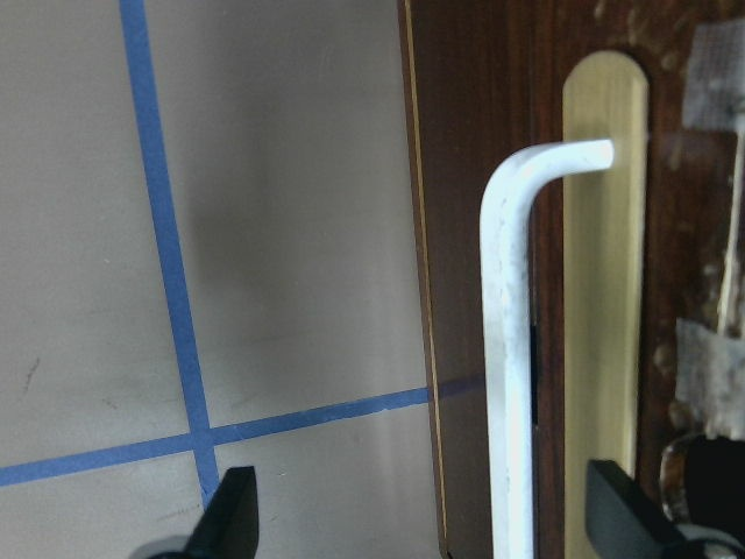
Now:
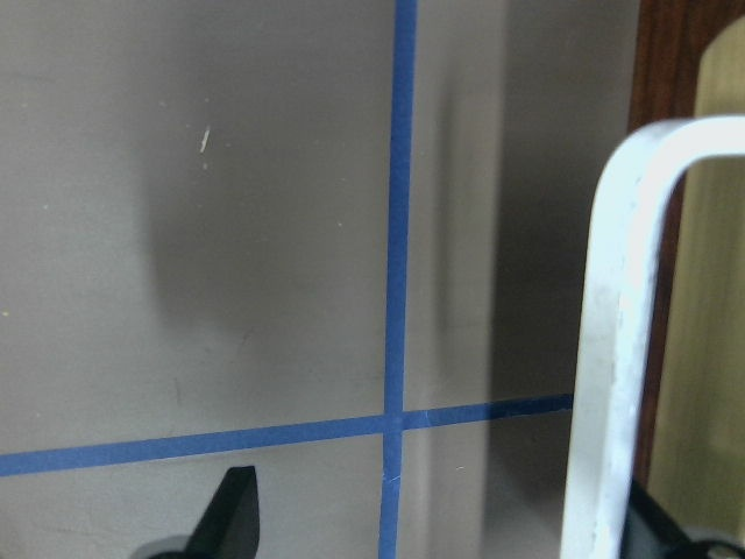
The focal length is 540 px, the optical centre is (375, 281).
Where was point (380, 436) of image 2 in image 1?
[190, 452]
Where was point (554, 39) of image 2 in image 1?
[305, 56]
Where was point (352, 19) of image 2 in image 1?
[80, 65]
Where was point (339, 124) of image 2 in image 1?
[86, 166]
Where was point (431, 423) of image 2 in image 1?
[242, 436]
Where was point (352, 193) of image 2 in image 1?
[114, 230]
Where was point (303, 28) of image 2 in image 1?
[30, 80]
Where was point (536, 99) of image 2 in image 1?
[296, 118]
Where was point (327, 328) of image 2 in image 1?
[114, 359]
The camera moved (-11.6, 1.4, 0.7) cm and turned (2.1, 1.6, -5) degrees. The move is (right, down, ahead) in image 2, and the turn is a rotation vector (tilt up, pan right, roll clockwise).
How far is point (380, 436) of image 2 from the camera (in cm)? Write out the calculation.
Match in image 1: (190, 452)
Lens distortion: small
Without the rotation = (190, 452) rotated by (-2.1, -1.6, 5) degrees = (155, 458)
Parallax in x = 155 − 380 = -225 px
Pixels from centre = 155 − 375 = -220 px
Depth = (focal length × move right − pixels from centre × move ahead) / parallax = (540 × (-11.6) − (-220) × 0.7) / (-225) = (-6264 − (-154)) / (-225) = -6110 / (-225) = 27.2 cm
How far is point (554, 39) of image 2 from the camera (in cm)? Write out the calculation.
Match in image 1: (305, 56)
Lens distortion: small
Without the rotation = (305, 56) rotated by (-2.1, -1.6, 5) degrees = (310, 72)
Parallax in x = 310 − 554 = -244 px
Pixels from centre = 310 − 375 = -65 px
Depth = (focal length × move right − pixels from centre × move ahead) / parallax = (540 × (-11.6) − (-65) × 0.7) / (-244) = (-6264 − (-45.5)) / (-244) = -6218.5 / (-244) = 25.5 cm
